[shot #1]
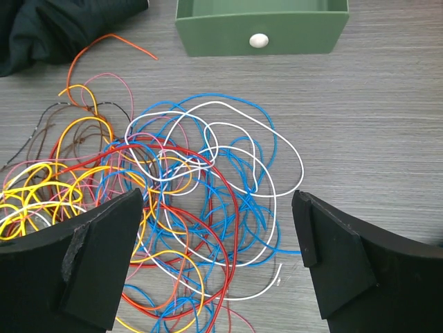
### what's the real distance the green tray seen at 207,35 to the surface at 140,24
12.1 centimetres

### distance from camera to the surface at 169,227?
29.5 centimetres

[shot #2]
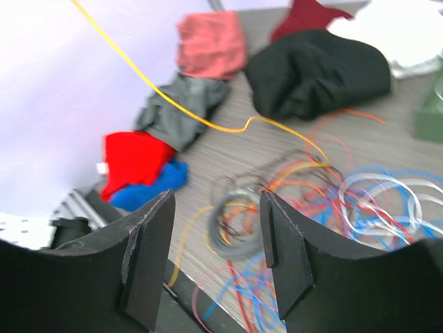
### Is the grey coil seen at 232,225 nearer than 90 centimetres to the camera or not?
yep

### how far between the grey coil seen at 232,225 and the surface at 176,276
13.3 centimetres

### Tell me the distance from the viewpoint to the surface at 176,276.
47.4 centimetres

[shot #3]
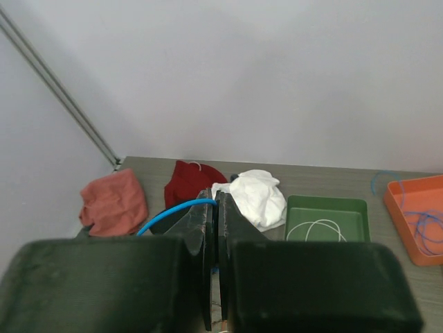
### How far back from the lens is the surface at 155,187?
87.7 centimetres

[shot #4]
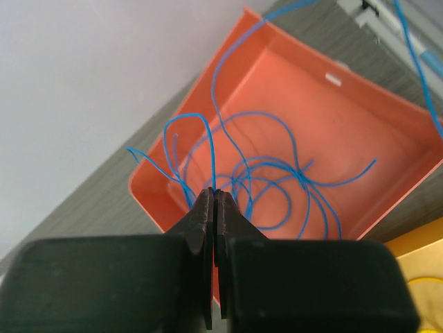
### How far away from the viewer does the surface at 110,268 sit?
3.2 centimetres

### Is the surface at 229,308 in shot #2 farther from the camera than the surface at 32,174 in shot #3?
nope

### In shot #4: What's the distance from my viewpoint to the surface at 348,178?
23.2 centimetres

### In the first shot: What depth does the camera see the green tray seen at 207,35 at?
30.9 centimetres

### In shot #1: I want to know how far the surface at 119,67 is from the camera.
35.9 centimetres

